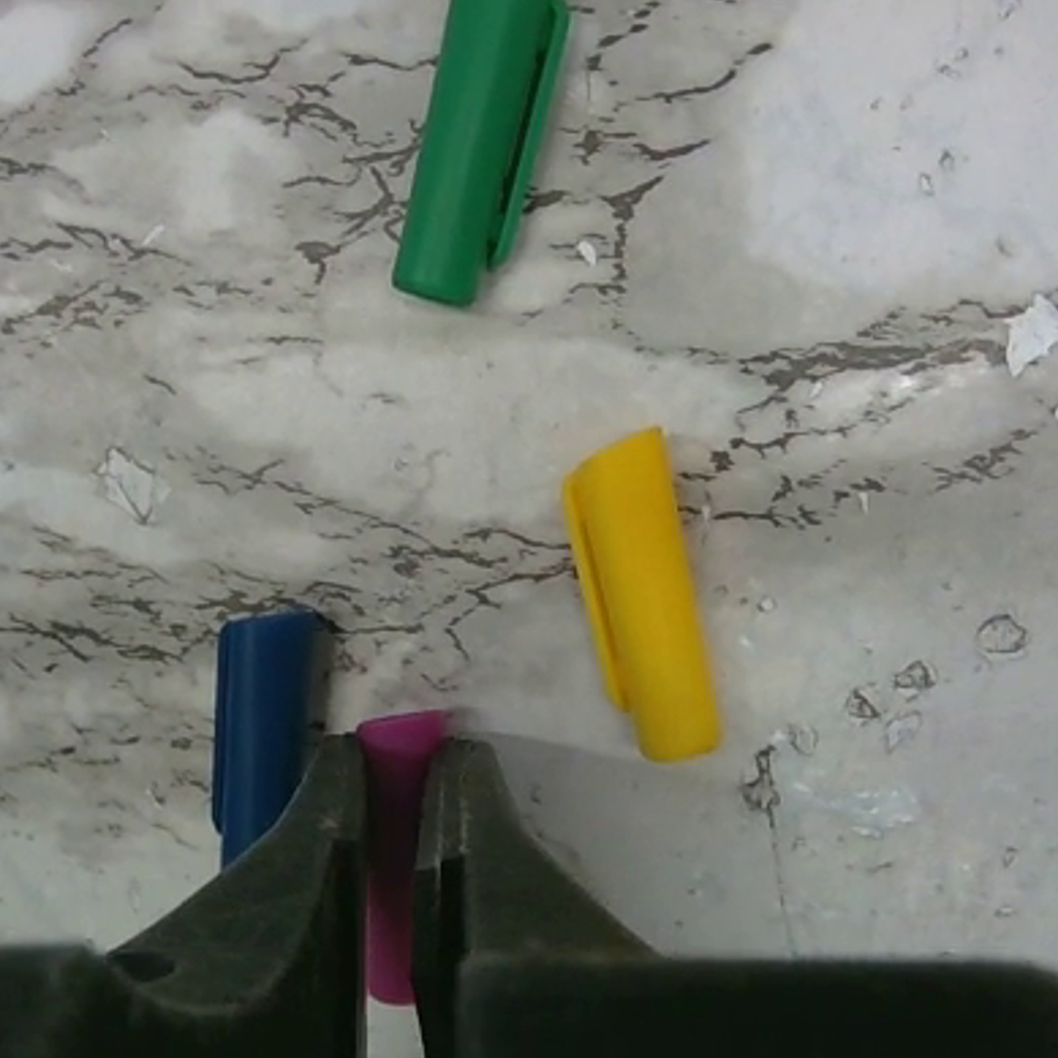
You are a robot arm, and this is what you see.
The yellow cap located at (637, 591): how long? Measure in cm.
4.0 cm
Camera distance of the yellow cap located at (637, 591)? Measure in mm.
134 mm
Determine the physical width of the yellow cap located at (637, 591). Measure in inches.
0.6 in
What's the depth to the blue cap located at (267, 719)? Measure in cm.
14.7 cm
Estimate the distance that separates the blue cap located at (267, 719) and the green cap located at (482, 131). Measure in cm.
8.0 cm
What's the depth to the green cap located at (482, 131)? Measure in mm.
129 mm
